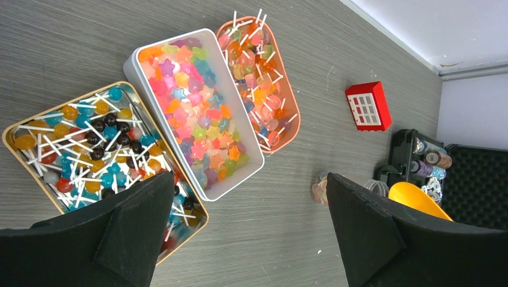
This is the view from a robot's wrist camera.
- In which lateral direction, left or right, does the small red box at [368, 106] sit relative to the gripper?
- right
- In the left-right direction, how far is the gold tin at [78, 150] from the fingers?
- 17.9 cm to the left
- What lateral offset separates the white tin at [191, 113] from the gripper's fingertips?
- 7.9 cm to the left
